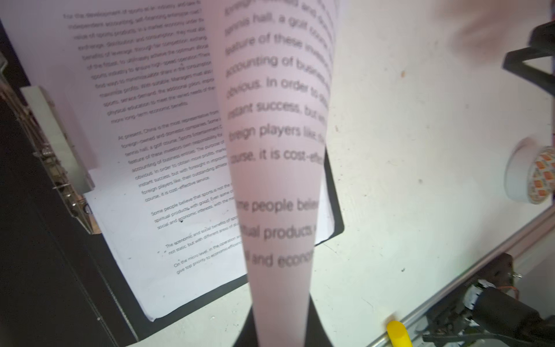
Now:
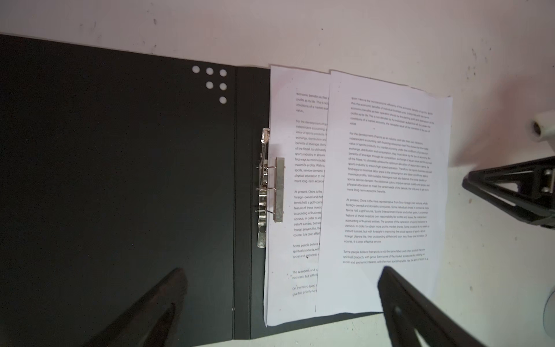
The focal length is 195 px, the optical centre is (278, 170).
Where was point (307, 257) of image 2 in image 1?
[181, 220]
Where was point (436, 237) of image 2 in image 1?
[364, 136]
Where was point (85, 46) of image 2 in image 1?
out of view
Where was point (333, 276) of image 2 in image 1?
[231, 231]
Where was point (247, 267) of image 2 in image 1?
[90, 264]
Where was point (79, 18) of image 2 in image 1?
out of view
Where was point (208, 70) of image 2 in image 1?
out of view
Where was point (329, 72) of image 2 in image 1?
out of view
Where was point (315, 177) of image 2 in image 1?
[146, 105]
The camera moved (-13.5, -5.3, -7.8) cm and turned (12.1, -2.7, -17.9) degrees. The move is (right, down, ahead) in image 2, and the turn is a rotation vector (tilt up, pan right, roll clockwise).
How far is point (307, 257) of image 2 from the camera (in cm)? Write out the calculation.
Same point in image 1: (181, 220)
Lens distortion: small, but non-square pixels can throw off triangulation
Depth by eye ≈ 25.3 cm
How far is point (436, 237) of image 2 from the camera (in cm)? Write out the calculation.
Same point in image 1: (364, 136)
Lens distortion: small
Corrected for the turn = (364, 136) rotated by (-12.1, 2.7, 17.9) degrees = (375, 207)
Disparity in x = 375 - 436 = -61 px
Pixels from centre = 375 - 278 = 97 px
Depth = (focal length · move right - pixels from centre · move ahead) / disparity = (195 · (-13.5) - 97 · (-7.8)) / (-61) = (-2632.5 - (-756.6)) / (-61) = -1875.9 / (-61) = 30.8 cm
